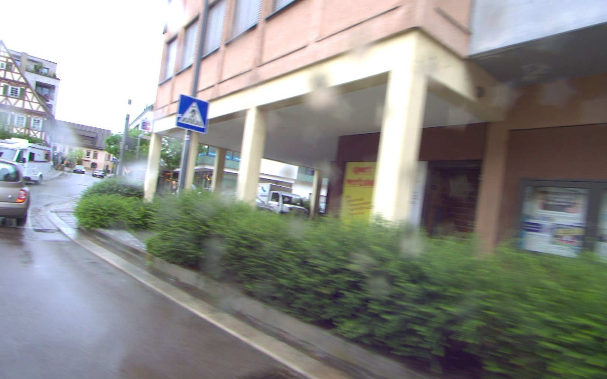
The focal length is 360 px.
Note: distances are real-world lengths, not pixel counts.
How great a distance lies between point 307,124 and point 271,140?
3072 millimetres

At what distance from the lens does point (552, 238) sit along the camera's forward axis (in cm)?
547

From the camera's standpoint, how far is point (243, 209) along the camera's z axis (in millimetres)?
5503

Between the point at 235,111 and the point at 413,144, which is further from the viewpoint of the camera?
the point at 235,111

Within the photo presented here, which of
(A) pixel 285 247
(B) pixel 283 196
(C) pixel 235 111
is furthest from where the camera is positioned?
(B) pixel 283 196

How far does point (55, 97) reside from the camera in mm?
65950

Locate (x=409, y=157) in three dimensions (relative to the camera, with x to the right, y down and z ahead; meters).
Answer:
(1.35, -0.39, 4.62)

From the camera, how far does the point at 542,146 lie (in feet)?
18.7

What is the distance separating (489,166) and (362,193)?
312cm

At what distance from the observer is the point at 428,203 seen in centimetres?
730

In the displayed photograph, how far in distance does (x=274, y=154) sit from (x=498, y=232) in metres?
10.3

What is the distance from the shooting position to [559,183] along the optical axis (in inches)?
209

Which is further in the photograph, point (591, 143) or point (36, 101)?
point (36, 101)

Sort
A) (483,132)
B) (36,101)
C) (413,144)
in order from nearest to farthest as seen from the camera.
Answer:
(413,144)
(483,132)
(36,101)

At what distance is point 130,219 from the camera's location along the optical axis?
9169 millimetres

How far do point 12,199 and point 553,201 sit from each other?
10.7 m

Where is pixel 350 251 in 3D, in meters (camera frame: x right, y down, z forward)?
(0.48, 0.61, 3.69)

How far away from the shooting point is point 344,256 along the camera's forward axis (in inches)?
142

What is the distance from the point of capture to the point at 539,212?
567 cm

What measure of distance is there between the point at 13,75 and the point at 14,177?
43.2 metres

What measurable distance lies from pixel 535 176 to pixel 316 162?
10.7m

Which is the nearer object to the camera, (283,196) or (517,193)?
(517,193)

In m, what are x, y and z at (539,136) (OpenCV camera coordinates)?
(3.76, -0.81, 5.76)
